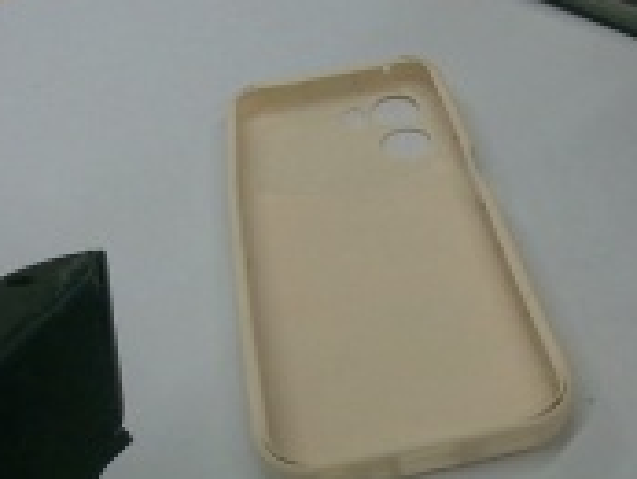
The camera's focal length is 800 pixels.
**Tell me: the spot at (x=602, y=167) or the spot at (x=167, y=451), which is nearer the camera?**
That would be the spot at (x=167, y=451).

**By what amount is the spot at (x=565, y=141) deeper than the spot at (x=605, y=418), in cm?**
Around 8.1 centimetres, I think.

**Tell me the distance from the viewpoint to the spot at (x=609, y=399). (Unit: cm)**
Its depth is about 20.2 centimetres.

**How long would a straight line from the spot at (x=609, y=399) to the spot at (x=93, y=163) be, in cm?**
They're about 20.4 centimetres apart.

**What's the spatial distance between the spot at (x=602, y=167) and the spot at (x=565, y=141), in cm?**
Roughly 1.8 centimetres in a straight line.

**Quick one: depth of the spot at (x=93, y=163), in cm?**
Around 30.8 centimetres.

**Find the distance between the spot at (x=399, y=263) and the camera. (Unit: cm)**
Looks like 24.7 centimetres.

